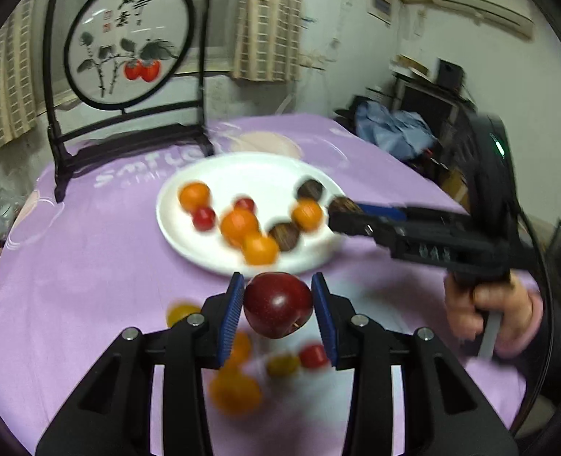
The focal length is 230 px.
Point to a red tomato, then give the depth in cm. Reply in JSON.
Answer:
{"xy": [313, 356], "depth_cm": 15.5}

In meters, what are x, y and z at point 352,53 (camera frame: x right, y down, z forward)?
(0.474, -1.120, 1.068)

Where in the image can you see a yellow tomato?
(182, 313)

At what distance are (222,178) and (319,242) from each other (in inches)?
7.31

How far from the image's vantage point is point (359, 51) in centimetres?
107.4

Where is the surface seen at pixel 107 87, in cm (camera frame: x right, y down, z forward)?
(-33.3, -26.8, 27.0)

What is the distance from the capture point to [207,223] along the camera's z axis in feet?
0.815

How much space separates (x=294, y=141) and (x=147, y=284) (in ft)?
1.404

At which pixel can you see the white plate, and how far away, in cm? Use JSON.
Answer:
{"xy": [255, 163], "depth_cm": 37.3}

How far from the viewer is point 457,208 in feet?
1.277

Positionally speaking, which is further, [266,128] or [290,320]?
[266,128]

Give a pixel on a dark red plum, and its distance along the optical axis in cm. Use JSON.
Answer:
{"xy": [277, 304], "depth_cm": 11.6}

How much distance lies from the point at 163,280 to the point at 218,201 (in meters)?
0.143

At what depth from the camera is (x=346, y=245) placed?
283 mm

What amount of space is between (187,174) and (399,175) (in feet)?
1.425

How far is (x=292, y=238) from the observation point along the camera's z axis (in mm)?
242

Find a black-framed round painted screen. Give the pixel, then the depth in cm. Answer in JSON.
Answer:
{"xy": [127, 61], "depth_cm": 25.2}

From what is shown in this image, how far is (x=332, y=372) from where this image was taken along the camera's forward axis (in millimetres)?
163

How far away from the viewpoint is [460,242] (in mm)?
97

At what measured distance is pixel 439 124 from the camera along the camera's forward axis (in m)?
1.043

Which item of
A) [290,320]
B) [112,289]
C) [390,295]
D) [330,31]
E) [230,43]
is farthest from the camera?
[330,31]
